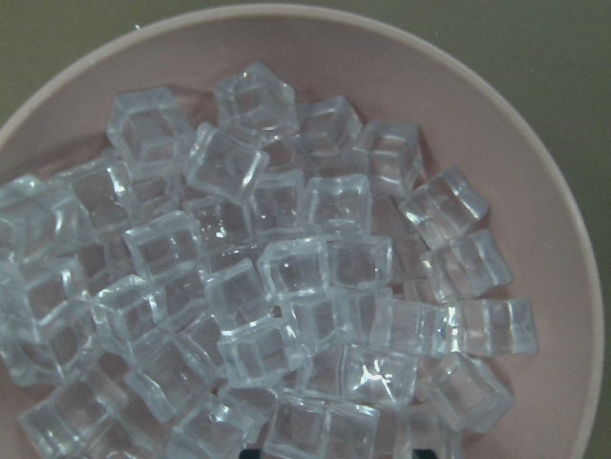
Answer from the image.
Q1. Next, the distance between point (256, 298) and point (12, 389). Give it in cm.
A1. 9.9

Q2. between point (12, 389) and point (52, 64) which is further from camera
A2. point (52, 64)

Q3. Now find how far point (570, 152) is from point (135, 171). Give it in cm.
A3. 21.9

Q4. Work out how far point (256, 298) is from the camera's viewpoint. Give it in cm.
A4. 18.5

